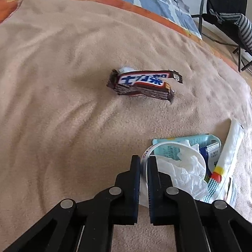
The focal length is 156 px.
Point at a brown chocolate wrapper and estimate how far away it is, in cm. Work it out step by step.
Position in the image: (144, 84)
Opposite edges: (109, 77), (170, 86)
Size in pixels = sqrt((170 - 109)^2 + (86 - 77)^2) = 62 px
Physical size: about 6.8 cm
Depth = focal length * physical size / size in pixels = 156 * 6.8 / 62 = 17.1 cm
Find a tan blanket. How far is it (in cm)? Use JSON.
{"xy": [40, 112], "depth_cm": 12.5}
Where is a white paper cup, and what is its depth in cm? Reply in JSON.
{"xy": [179, 161], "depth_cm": 13.7}
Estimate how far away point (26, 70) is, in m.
0.130
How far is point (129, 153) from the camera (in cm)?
15.1
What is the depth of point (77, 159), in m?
0.126
